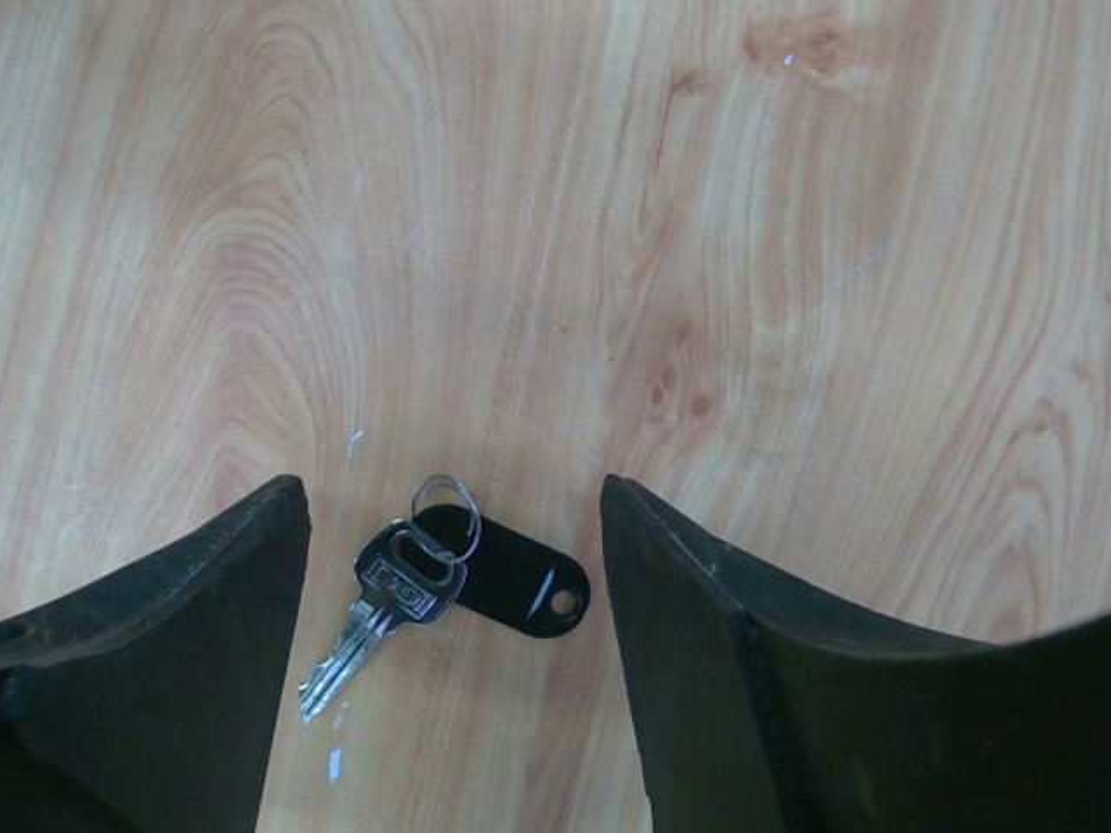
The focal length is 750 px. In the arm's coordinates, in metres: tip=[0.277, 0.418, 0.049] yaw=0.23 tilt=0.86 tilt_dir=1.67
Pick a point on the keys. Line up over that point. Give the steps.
Keys: pixel (386, 596)
Going straight down, the gripper lands at: (416, 484)
Error right in the image ≈ -0.008 m
Error up in the image ≈ -0.026 m
Image right, in the arm's axes = (cos(yaw), sin(yaw)) = (cos(0.23), sin(0.23)) = (0.974, 0.228)
Image up, in the arm's axes = (-sin(yaw), cos(yaw)) = (-0.228, 0.974)
Move = error right × image right + error up × image up = -0.008 × (0.974, 0.228) + (-0.026) × (-0.228, 0.974) = (-0.002, -0.027) m
Target = tip + move = (0.277, 0.418) + (-0.002, -0.027) = (0.275, 0.391) m
Length of the move = √((-0.002)² + (-0.027)²) = 0.027 m
Lined up already (within 0.02 m)? 0.027 ≥ 0.02, so no
